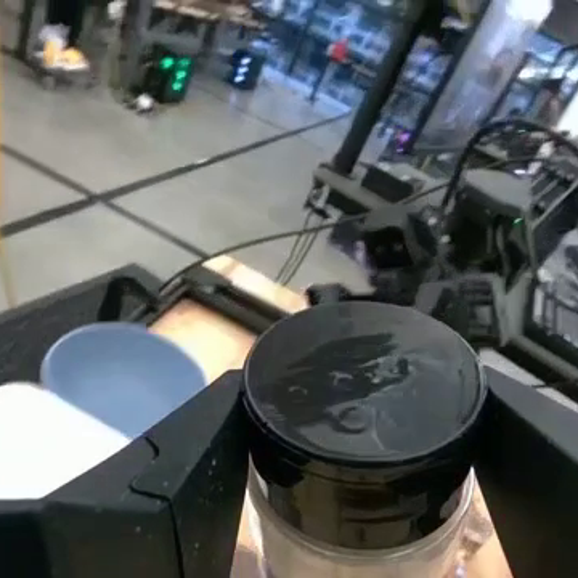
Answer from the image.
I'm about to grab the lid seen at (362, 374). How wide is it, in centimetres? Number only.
3.4
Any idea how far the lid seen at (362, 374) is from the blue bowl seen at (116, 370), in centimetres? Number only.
48.2
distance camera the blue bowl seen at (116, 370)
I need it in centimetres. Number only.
52.3
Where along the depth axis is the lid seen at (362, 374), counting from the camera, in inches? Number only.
3.5
